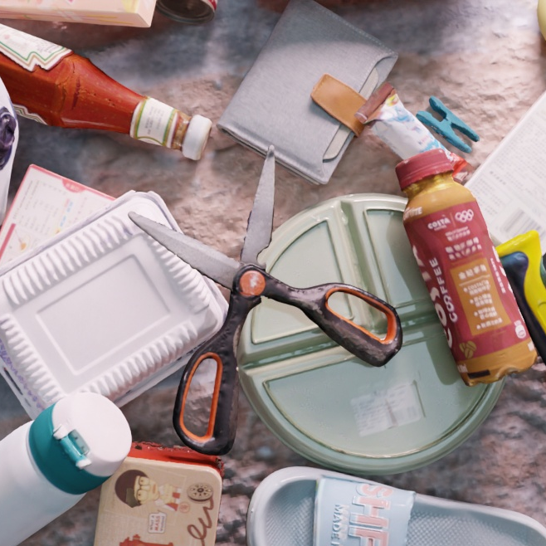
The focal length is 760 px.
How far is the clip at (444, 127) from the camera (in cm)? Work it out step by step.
Opposite edges: (419, 110), (470, 152)
Physical size across the line of sight: about 5.5 cm
Size in the image = sqrt((470 - 419)^2 + (152 - 110)^2) = 66 px
Distance = focal length * physical size / size in the image = 760 * 5.5 / 66 = 63.3 cm
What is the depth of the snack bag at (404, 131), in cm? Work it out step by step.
Opposite edges: (372, 94), (457, 178)
Physical size across the line of sight: about 9.7 cm
Size in the image = sqrt((457 - 372)^2 + (178 - 94)^2) = 120 px
Distance = focal length * physical size / size in the image = 760 * 9.7 / 120 = 61.4 cm
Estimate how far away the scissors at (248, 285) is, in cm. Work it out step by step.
Opposite edges: (267, 151), (384, 365)
Physical size across the line of sight: about 17.8 cm
Size in the image = sqrt((384 - 267)^2 + (365 - 151)^2) = 244 px
Distance = focal length * physical size / size in the image = 760 * 17.8 / 244 = 55.4 cm
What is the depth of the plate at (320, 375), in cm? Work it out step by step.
Opposite edges: (291, 216), (423, 466)
Physical size across the line of sight: about 22.5 cm
Size in the image = sqrt((423 - 291)^2 + (466 - 216)^2) = 283 px
Distance = focal length * physical size / size in the image = 760 * 22.5 / 283 = 60.4 cm
